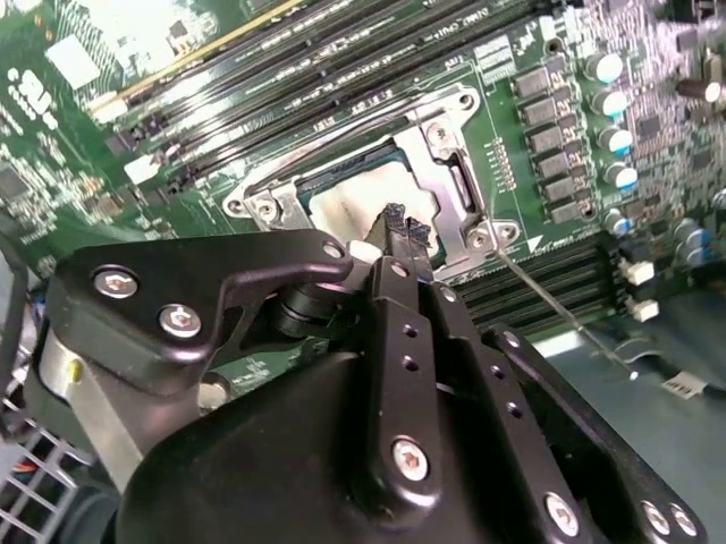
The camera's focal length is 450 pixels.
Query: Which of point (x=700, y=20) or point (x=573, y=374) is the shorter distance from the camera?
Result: Point (x=700, y=20)
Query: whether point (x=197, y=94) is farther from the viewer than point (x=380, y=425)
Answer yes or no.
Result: Yes
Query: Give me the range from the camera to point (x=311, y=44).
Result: Around 5.7 inches
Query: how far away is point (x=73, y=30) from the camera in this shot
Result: Around 5.6 inches
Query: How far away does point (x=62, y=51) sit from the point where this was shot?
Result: Around 5.8 inches
